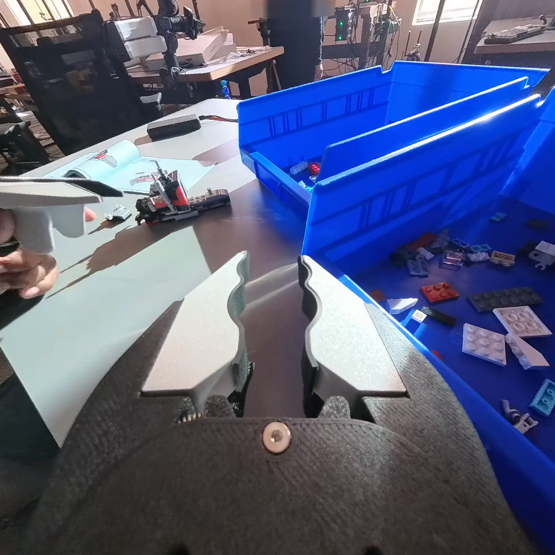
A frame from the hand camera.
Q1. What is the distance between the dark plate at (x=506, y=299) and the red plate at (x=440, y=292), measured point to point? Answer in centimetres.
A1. That's roughly 4.7 centimetres.

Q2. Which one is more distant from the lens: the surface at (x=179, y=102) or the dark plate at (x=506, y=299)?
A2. My answer is the surface at (x=179, y=102).

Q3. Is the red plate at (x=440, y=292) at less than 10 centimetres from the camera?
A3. No

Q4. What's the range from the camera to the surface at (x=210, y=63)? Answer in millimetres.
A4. About 1308 millimetres.

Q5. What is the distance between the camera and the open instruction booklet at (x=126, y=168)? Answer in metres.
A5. That's 0.468 metres.

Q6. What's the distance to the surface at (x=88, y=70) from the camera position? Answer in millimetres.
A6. Approximately 1094 millimetres.

